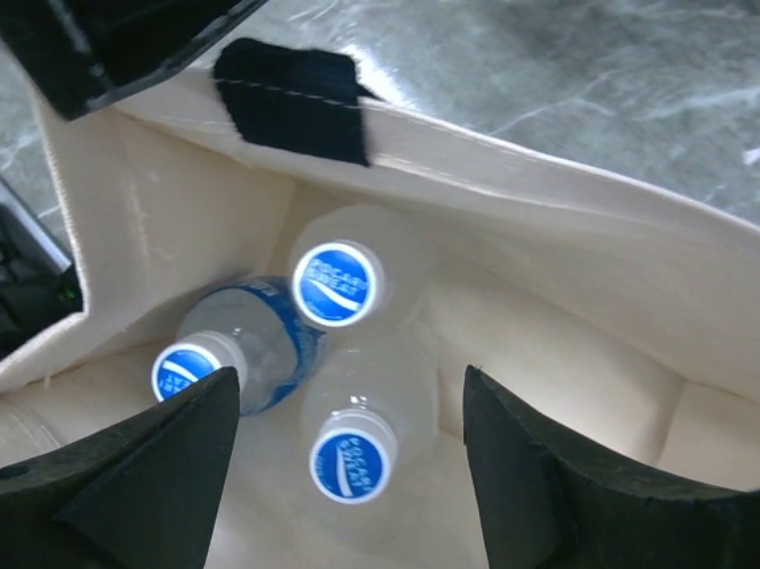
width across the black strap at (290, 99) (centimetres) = 3.7
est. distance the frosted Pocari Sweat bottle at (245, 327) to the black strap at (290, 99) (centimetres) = 11.5
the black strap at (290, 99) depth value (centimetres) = 12.7
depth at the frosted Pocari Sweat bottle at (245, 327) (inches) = 8.7
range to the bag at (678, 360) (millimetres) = 328
